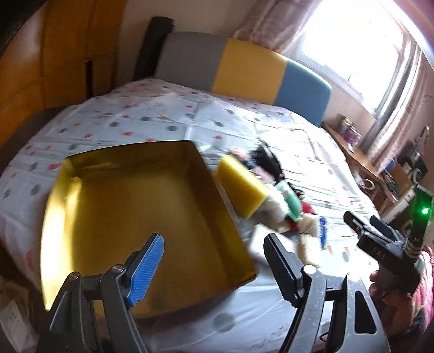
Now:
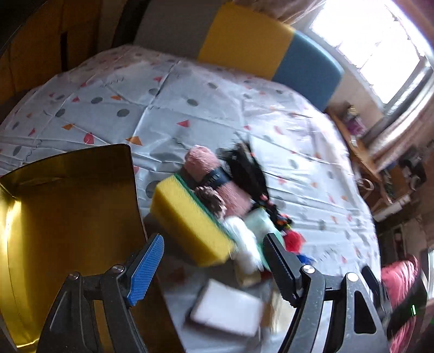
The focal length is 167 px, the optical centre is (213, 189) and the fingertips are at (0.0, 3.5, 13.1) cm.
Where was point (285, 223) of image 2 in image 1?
[300, 193]
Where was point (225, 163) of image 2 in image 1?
[252, 158]
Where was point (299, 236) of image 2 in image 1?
[310, 207]
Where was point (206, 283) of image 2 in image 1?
[254, 227]
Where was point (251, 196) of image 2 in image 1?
[273, 175]
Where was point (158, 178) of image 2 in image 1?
[211, 167]
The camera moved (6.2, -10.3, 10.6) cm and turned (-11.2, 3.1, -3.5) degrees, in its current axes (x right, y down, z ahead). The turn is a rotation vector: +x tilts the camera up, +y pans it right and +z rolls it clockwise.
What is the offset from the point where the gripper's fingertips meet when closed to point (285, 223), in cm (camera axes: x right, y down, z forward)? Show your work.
Same point in image 1: (300, 193)
Lens distortion: noticeable, but triangulation still works here
With the camera's turn undone = (300, 193) rotated by (11.2, -3.1, 3.5) degrees = (290, 165)
Disparity in y = 165 - 223 = -58 px
Pixels from centre = 165 - 189 = -24 px
Depth = (focal length * move down - pixels from centre * move ahead) / disparity = (167 * (-10.3) - (-24) * 10.6) / (-58) = (-1720.1 - (-254.4)) / (-58) = -1465.7 / (-58) = 25.3 cm
Right of the camera ≈ 11.9 cm
Down from the camera ≈ 5.6 cm
Offset = (right, down, depth) - fingertips = (11.9, 5.6, 25.3) - (0.0, 3.5, 13.1) = (11.9, 2.1, 12.2) cm
Between the fingers? no
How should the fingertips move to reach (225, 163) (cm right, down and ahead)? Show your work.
Same point in image 1: (252, 158)
Lens distortion: too large to triangulate
Estimated depth ≈ 26.2 cm
Right of the camera = (x - centre x) * depth / focal length = (225 - 213) * 26.2 / 167 = 1.9 cm
Down from the camera = (y - centre y) * depth / focal length = (163 - 189) * 26.2 / 167 = -4.1 cm
Offset = (right, down, depth) - fingertips = (1.9, -4.1, 26.2) - (0.0, 3.5, 13.1) = (1.9, -7.6, 13.1) cm
Between the fingers? no
